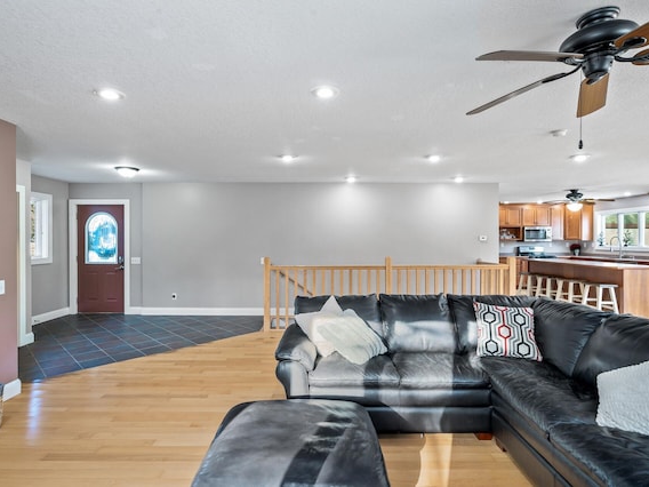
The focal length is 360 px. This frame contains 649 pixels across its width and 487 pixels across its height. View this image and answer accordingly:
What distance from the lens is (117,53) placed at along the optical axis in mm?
2196

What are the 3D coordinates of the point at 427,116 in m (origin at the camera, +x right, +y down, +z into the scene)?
(0.94, -1.16, 3.28)

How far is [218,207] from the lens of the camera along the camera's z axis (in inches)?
270

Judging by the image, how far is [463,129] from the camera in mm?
3666

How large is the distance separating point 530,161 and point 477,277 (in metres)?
2.40

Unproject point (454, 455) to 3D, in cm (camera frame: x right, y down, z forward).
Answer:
(87, 143, 243)

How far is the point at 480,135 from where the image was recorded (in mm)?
3870

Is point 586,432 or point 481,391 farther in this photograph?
point 481,391

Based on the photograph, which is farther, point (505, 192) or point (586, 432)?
point (505, 192)

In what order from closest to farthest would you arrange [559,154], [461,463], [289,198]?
[461,463], [559,154], [289,198]

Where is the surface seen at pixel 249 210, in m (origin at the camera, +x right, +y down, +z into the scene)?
(-1.42, -0.62, 6.87)

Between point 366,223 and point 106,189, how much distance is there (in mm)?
4921

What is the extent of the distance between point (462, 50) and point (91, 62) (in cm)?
232

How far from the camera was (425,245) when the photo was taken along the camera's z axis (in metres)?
6.93

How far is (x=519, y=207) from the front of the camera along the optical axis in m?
10.3

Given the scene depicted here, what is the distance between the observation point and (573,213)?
1012cm

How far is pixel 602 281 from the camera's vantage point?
6.32 metres

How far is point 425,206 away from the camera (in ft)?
22.7

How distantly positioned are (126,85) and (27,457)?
265 cm

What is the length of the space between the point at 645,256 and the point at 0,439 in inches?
452

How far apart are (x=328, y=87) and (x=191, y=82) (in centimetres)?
99

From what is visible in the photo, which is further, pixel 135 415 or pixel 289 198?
pixel 289 198

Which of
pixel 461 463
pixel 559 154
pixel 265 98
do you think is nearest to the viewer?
pixel 461 463
